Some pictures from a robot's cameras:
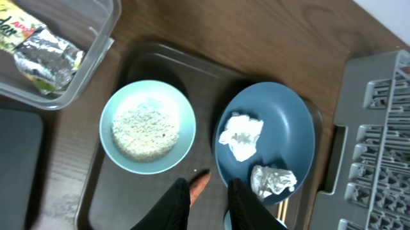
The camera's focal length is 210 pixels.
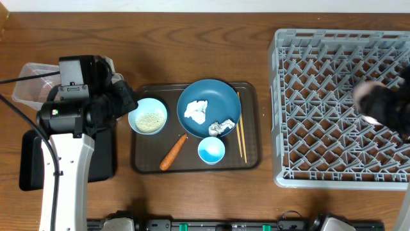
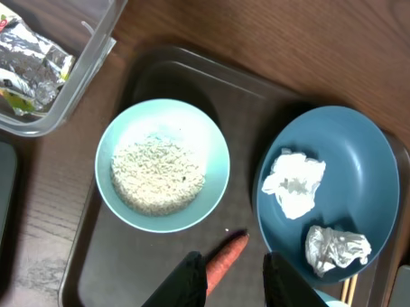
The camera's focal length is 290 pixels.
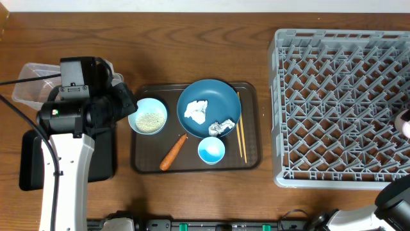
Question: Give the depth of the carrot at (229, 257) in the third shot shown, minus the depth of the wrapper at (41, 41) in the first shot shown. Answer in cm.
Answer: 6.9 cm

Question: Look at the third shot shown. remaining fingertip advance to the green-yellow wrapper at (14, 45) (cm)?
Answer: 19.4 cm

